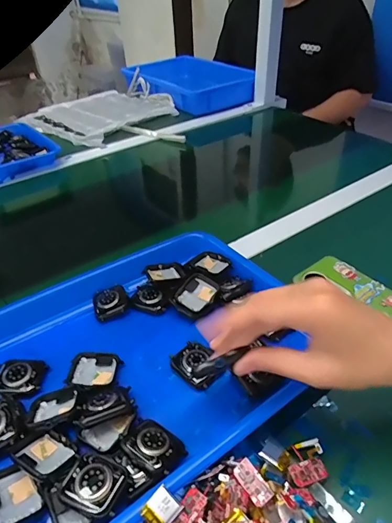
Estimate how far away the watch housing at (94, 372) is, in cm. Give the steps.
Edge pixels: (71, 362), (122, 364)
True span ≈ 4.5 cm
Span in pixels = √((122 - 71)² + (364 - 362)²) = 51 px
Focal length ≈ 390 px
Depth = focal length × true span / span in pixels = 390 × 4.5 / 51 = 34.4 cm
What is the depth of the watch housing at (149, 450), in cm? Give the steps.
Edge pixels: (132, 428), (177, 465)
True span ≈ 4.4 cm
Span in pixels = √((177 - 132)² + (465 - 428)²) = 58 px
Depth = focal length × true span / span in pixels = 390 × 4.4 / 58 = 29.6 cm
